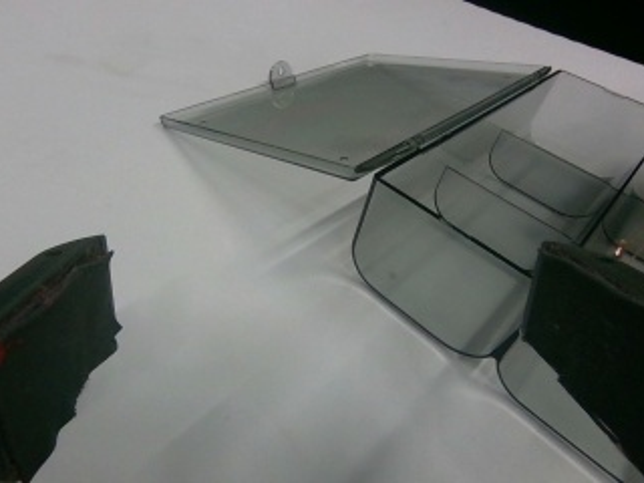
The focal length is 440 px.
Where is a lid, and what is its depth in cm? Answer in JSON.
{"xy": [345, 117], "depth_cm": 25.7}
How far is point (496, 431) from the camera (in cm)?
13.3
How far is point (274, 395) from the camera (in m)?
0.132
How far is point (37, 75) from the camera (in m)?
0.247
